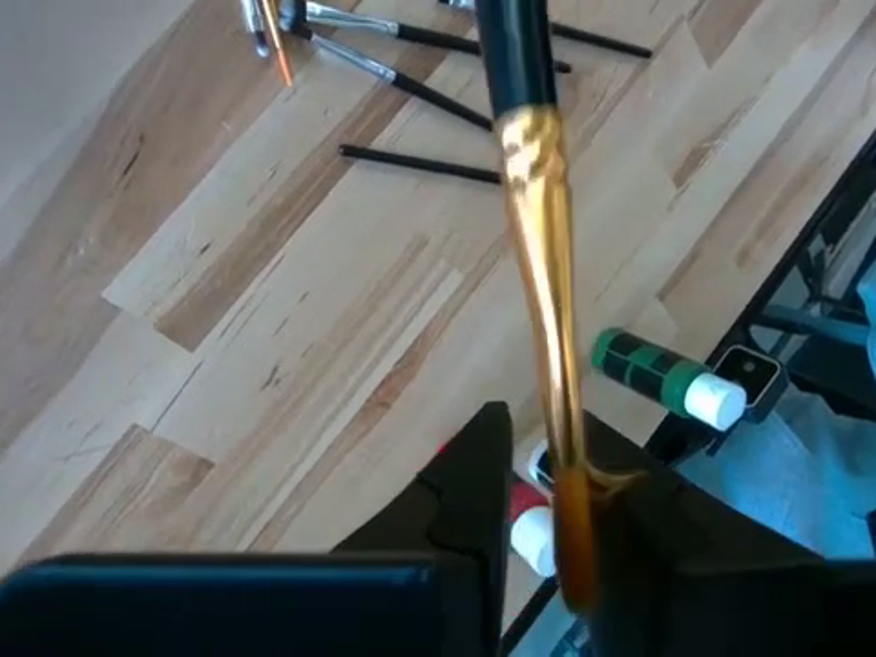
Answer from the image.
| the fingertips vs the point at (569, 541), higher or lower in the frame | higher |
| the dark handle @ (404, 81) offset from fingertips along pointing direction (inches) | 7.8 |
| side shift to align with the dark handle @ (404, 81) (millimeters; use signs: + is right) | -45 |
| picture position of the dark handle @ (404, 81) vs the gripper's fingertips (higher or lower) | higher |
